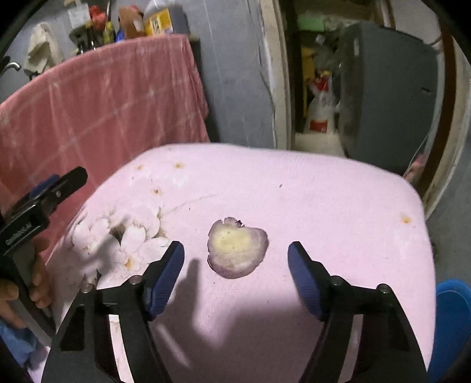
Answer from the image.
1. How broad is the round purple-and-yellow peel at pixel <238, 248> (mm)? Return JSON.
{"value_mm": 43}
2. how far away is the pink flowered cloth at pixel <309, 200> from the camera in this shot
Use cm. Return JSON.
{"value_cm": 15.9}
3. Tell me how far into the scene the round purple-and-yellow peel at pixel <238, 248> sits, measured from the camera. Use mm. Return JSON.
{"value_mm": 128}
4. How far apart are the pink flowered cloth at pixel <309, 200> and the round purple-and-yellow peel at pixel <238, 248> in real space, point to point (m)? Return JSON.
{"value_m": 0.082}
